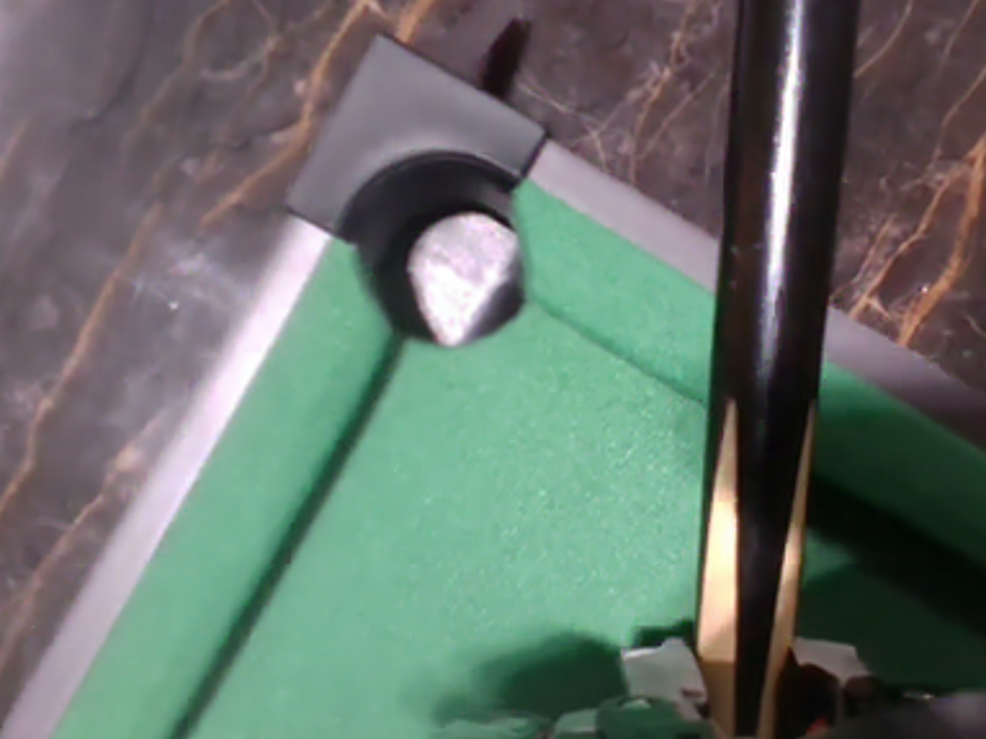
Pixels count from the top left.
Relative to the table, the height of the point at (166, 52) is 0.0 inches.
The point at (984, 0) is 0.0 inches above the table.
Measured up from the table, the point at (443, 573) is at 2.1 inches.
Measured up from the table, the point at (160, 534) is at 2.8 inches.
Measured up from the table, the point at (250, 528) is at 2.7 inches.
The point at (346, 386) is 2.7 inches above the table.
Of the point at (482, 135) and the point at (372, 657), the point at (372, 657) is lower.
